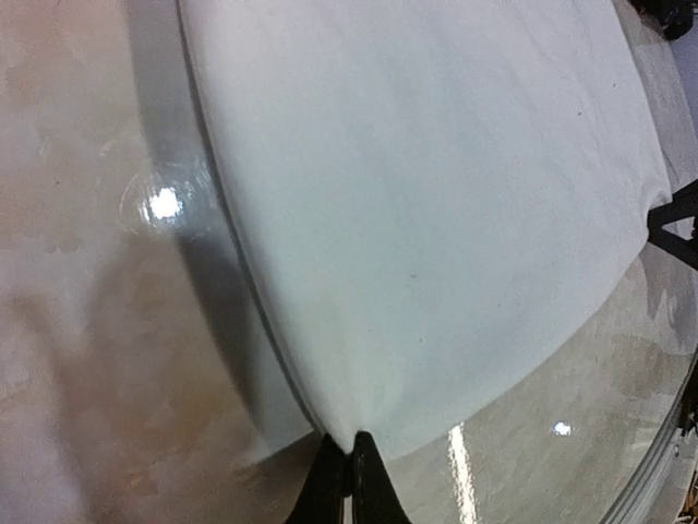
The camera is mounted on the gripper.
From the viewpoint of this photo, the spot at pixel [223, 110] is 82 mm away.
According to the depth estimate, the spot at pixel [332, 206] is 94 mm from the camera.
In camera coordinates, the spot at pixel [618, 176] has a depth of 164 mm.
